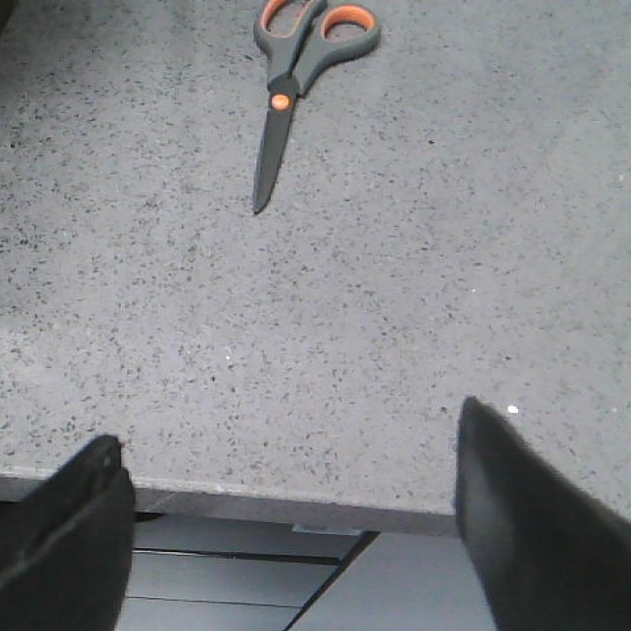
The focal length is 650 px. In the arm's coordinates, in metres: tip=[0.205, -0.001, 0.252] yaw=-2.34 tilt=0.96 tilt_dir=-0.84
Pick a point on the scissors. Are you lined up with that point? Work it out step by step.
Scissors: at (303, 53)
Spot straight below the gripper: (266, 615)
Error right in the image ≈ 0.021 m
Error up in the image ≈ 0.316 m
Image right, in the arm's axes = (cos(yaw), sin(yaw)) = (cos(-2.34), sin(-2.34)) = (-0.696, -0.718)
Image up, in the arm's axes = (-sin(yaw), cos(yaw)) = (0.718, -0.696)
Move = error right × image right + error up × image up = 0.021 × (-0.696, -0.718) + 0.316 × (0.718, -0.696) = (0.212, -0.235) m
Target = tip + move = (0.205, -0.001) + (0.212, -0.235) = (0.417, -0.236) m
Distance to move = √(0.212² + (-0.235)²) = 0.316 m
Lined up (within 0.02 m)? 0.316 ≥ 0.02, so no
